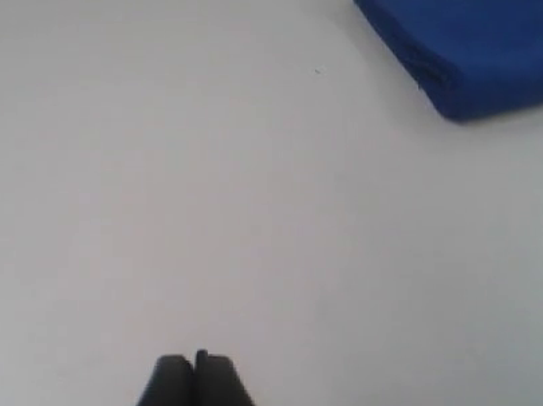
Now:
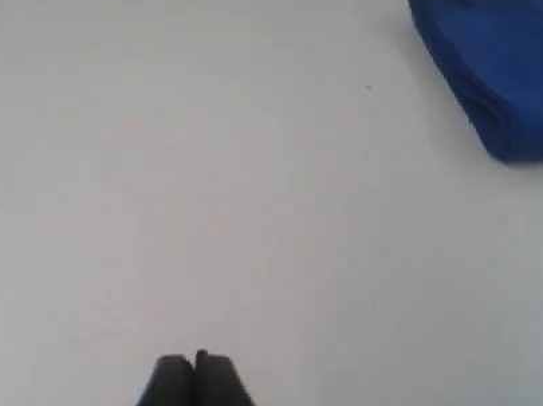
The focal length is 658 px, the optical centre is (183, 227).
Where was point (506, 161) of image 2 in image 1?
[459, 121]
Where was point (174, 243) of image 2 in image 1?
[148, 257]
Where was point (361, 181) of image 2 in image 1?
[321, 164]
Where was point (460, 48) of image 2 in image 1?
[399, 18]
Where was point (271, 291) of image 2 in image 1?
[248, 288]
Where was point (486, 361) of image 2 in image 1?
[464, 320]
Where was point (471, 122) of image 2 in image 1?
[420, 88]
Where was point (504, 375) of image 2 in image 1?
[484, 331]
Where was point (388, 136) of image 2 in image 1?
[342, 115]
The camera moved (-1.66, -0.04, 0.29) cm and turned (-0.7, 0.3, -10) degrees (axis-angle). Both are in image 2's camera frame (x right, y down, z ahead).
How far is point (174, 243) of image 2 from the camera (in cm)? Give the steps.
In image 1: (148, 257)
Lens distortion: small
Corrected for the turn = (148, 257) rotated by (0.7, -0.3, 10) degrees = (141, 242)
Disparity in x = 141 - 174 = -33 px
Pixels from centre = 141 - 183 = -42 px
Depth = (focal length * move right - pixels from centre * move ahead) / disparity = (658 * (-1.66) - (-42) * 0.29) / (-33) = (-1092.28 - (-12.18)) / (-33) = -1080.1 / (-33) = 32.7 cm
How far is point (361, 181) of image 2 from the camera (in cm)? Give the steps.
In image 1: (321, 164)
Lens distortion: small
Corrected for the turn = (321, 164) rotated by (0.7, -0.3, 10) degrees = (327, 181)
Disparity in x = 327 - 361 = -34 px
Pixels from centre = 327 - 183 = 144 px
Depth = (focal length * move right - pixels from centre * move ahead) / disparity = (658 * (-1.66) - 144 * 0.29) / (-34) = (-1092.28 - 41.76) / (-34) = -1134.04 / (-34) = 33.4 cm
